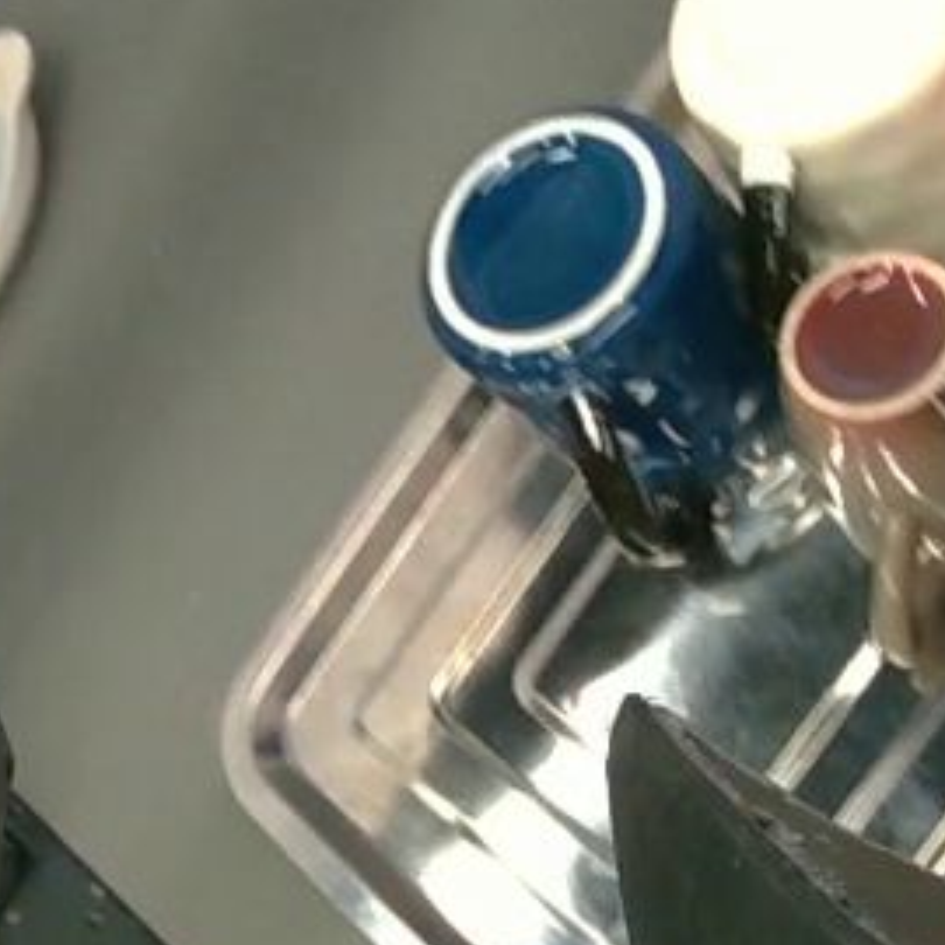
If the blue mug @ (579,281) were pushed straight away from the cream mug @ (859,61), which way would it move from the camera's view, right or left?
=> left
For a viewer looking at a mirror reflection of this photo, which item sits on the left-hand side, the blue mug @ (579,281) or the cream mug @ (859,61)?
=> the cream mug
